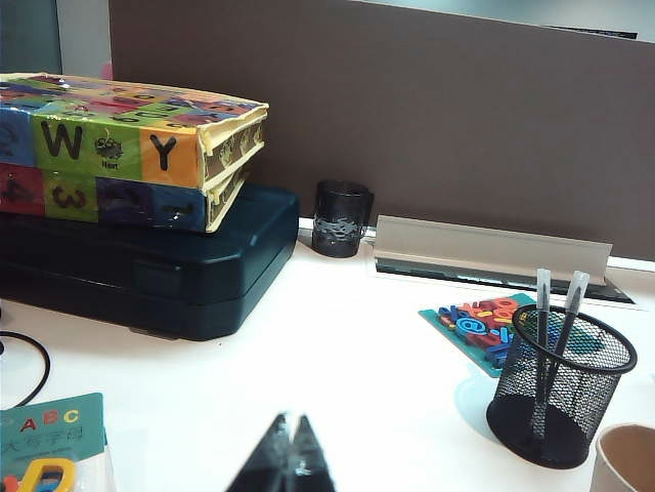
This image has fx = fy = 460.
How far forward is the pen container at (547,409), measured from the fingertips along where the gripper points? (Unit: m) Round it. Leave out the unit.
0.18
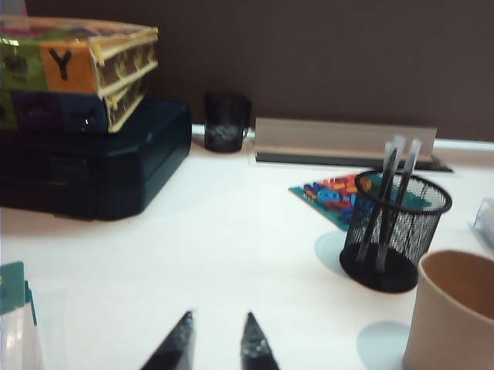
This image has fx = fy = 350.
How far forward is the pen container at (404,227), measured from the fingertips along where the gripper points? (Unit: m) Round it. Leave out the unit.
0.20
